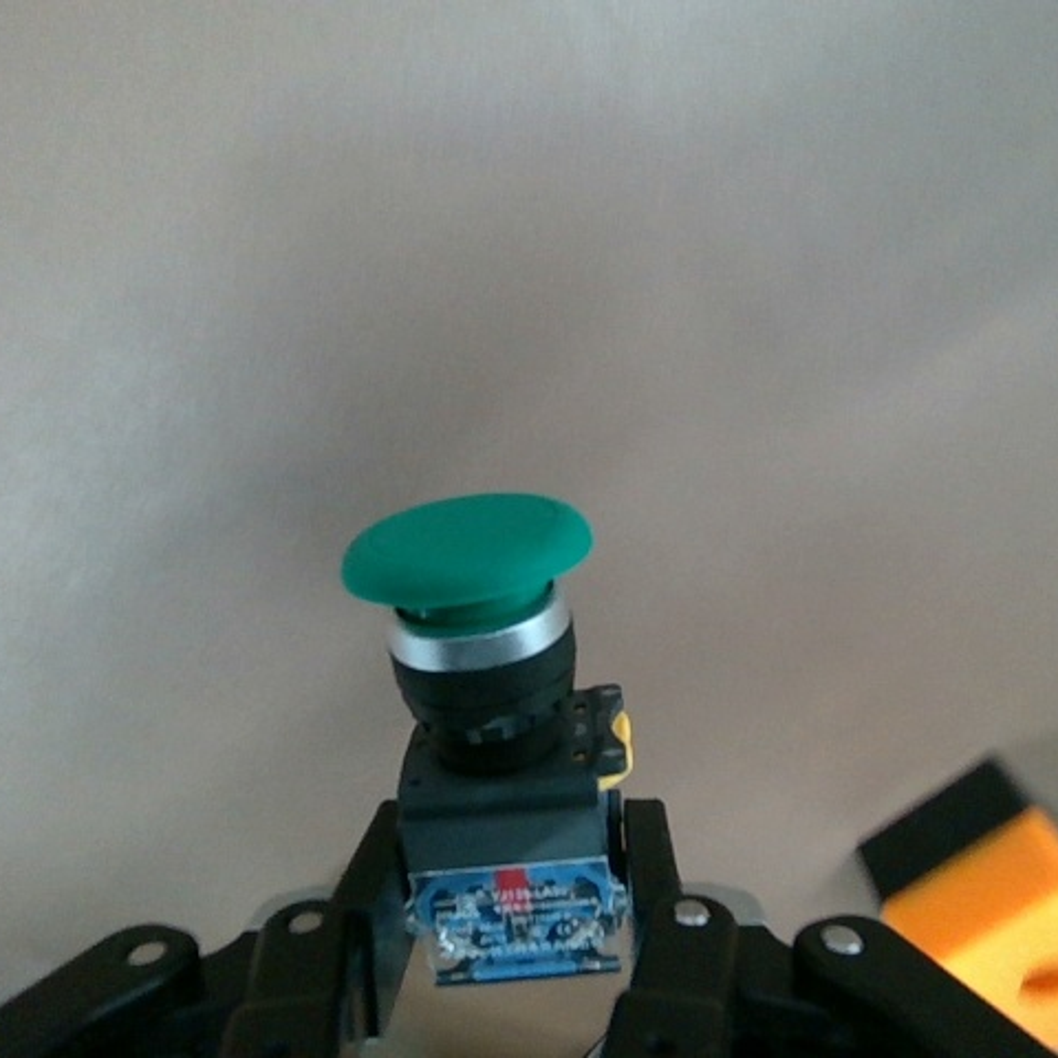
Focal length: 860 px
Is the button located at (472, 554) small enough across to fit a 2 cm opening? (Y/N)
N

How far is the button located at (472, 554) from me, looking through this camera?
The estimated depth of the button located at (472, 554) from the camera is 12.4 cm.

